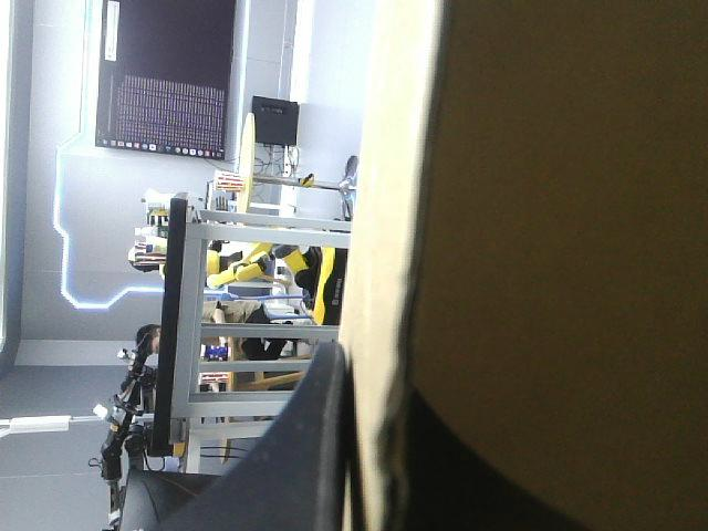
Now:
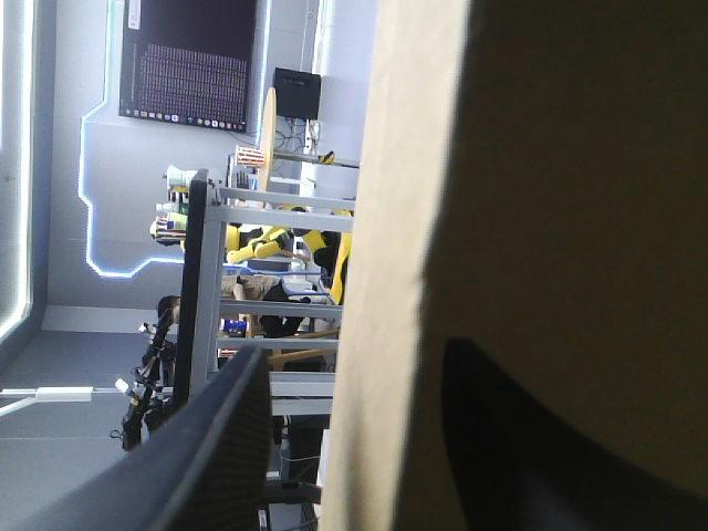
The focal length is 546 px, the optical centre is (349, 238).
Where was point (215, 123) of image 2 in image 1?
[193, 151]
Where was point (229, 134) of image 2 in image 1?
[208, 162]
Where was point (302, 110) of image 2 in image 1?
[280, 136]
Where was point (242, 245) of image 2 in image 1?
[223, 268]
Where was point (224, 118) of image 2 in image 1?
[202, 147]
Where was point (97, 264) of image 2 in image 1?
[73, 297]
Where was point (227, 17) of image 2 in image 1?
[204, 47]
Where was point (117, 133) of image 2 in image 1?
[94, 163]
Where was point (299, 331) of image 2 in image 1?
[281, 356]
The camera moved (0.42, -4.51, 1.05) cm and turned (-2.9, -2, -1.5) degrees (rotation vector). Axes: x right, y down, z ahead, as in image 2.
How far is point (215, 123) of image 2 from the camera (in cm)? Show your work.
In image 1: (193, 151)
Lens distortion: small
Corrected for the turn = (193, 151) rotated by (2.9, 2, 1.5) degrees = (215, 120)
Disparity in y = 120 - 123 = -3 px, too small to triangulate
Estimated depth ≈ 684.2 cm
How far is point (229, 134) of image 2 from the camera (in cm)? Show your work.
In image 1: (208, 162)
Lens distortion: small
Corrected for the turn = (208, 162) rotated by (2.9, 2, 1.5) degrees = (229, 131)
Disparity in y = 131 - 134 = -3 px, too small to triangulate
Estimated depth ≈ 691.7 cm
